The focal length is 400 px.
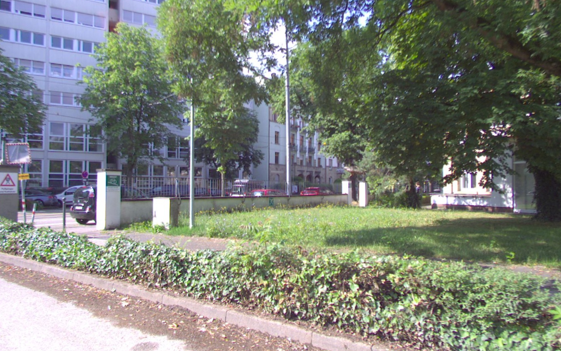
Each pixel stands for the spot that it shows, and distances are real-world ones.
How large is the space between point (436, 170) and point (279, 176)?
55496 millimetres

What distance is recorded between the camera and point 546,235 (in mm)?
9381

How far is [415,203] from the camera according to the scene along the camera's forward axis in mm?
22010

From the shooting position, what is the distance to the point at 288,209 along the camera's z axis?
64.7 feet

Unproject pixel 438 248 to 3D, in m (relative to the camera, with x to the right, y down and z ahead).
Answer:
(2.94, 1.32, 7.51)

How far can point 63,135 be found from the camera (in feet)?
141

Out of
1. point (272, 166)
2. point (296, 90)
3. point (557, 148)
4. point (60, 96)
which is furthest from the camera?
point (272, 166)

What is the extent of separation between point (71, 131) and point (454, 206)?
35.4 m

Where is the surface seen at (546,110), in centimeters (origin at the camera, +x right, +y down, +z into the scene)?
(641, -152, 984)

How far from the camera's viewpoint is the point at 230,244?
955cm

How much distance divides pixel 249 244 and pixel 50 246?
13.9ft

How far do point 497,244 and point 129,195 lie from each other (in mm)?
9754

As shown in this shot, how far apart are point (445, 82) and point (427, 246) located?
5634 millimetres

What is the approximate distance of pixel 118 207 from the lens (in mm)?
11670

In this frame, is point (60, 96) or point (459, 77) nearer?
point (459, 77)

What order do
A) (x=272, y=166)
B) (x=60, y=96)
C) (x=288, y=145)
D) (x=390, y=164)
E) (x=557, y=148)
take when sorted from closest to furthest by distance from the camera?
(x=557, y=148)
(x=390, y=164)
(x=60, y=96)
(x=272, y=166)
(x=288, y=145)

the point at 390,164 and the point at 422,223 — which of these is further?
the point at 390,164

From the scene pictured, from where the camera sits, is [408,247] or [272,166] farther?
[272,166]

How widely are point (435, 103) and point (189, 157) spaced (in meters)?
43.8

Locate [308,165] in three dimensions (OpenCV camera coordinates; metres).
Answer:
(5.20, -1.82, 73.58)

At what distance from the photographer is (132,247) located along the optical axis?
9.39 metres

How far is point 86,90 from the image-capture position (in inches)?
1578

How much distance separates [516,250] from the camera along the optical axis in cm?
751
